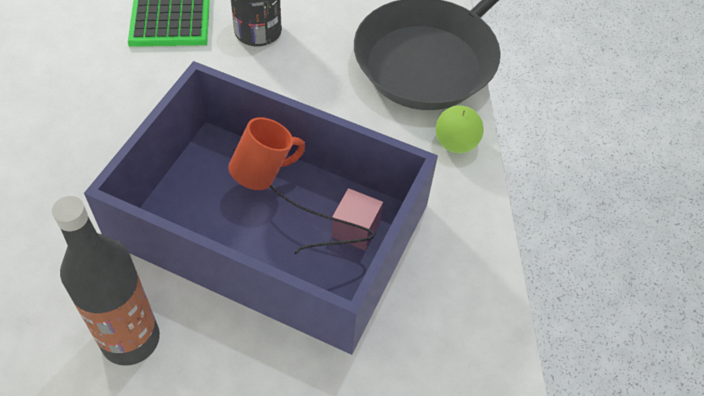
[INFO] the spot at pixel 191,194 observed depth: 1.1 metres
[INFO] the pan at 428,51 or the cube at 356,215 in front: the cube
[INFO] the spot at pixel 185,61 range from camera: 1.3 metres
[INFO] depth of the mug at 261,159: 1.0 metres
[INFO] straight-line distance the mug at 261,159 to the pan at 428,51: 0.4 metres
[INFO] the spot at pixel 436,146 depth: 1.2 metres
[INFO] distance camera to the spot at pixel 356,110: 1.2 metres
